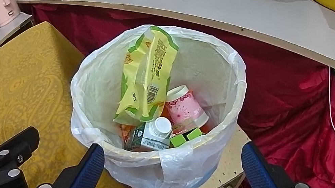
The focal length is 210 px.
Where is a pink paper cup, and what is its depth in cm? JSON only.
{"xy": [185, 110], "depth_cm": 40.5}
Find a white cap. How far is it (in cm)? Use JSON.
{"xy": [162, 125], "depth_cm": 31.0}
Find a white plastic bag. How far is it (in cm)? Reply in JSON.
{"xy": [226, 75], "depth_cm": 32.6}
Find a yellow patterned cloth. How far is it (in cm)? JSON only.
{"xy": [2, 85], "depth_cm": 36.8}
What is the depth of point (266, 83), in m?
0.520
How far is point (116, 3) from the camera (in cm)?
46.2
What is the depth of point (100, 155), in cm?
10.6
